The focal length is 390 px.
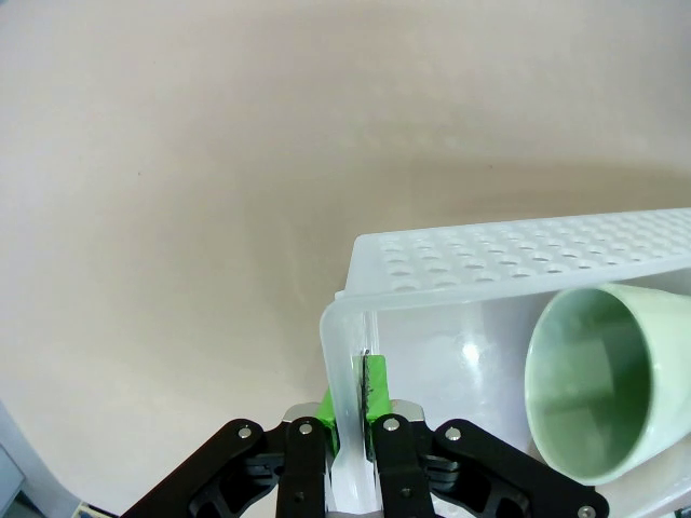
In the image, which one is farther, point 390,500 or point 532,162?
point 532,162

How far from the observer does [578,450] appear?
0.546 ft

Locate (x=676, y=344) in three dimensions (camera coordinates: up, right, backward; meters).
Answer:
(-0.032, 0.134, -0.115)

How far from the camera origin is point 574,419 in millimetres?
181

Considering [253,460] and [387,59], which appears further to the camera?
[387,59]

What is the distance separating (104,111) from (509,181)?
0.720 ft

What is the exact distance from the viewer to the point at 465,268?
11.1 cm

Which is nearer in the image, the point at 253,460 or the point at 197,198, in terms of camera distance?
the point at 253,460

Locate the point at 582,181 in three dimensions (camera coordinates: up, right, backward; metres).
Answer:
(0.042, 0.121, -0.171)

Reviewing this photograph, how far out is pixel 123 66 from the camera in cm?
16.7

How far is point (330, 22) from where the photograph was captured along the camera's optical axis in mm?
154

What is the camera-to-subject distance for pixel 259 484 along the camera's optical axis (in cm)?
9.9

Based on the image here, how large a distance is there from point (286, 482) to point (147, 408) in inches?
9.83

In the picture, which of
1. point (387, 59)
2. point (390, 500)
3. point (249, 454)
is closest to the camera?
point (390, 500)

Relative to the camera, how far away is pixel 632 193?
0.169 meters

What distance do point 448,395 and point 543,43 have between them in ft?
0.633

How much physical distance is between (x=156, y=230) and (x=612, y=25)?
270mm

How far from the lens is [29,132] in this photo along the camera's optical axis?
185mm

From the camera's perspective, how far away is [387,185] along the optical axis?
18.4 centimetres

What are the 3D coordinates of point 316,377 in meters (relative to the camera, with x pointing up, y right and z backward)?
(-0.070, -0.017, -0.235)

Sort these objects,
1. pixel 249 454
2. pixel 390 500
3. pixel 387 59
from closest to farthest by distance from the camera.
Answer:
pixel 390 500
pixel 249 454
pixel 387 59

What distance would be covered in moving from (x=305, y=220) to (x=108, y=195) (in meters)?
0.121

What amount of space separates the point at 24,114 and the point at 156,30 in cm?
11.8
